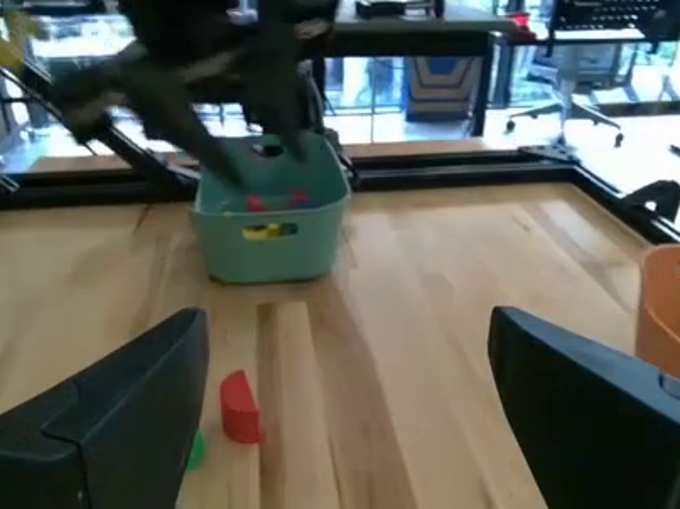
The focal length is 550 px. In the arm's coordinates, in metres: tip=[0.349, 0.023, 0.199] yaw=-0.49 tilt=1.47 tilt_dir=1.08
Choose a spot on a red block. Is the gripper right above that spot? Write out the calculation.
Red block: pixel (235, 393)
Spot straight below the gripper: below the picture
Offset right in the picture ≈ -0.057 m
Offset up in the picture ≈ 0.175 m
Picture right, in the arm's axes = (cos(yaw), sin(yaw)) = (cos(-0.49), sin(-0.49)) = (0.882, -0.471)
Picture up, in the arm's axes = (-sin(yaw), cos(yaw)) = (0.471, 0.882)
Move = offset right × picture right + offset up × picture up = -0.057 × (0.882, -0.471) + 0.175 × (0.471, 0.882) = (0.032, 0.181) m
Target = tip + move = (0.349, 0.023) + (0.032, 0.181) = (0.381, 0.204) m
Distance to move = √(0.032² + 0.181²) = 0.184 m
Lined up (within 0.02 m)? 0.184 ≥ 0.02, so no
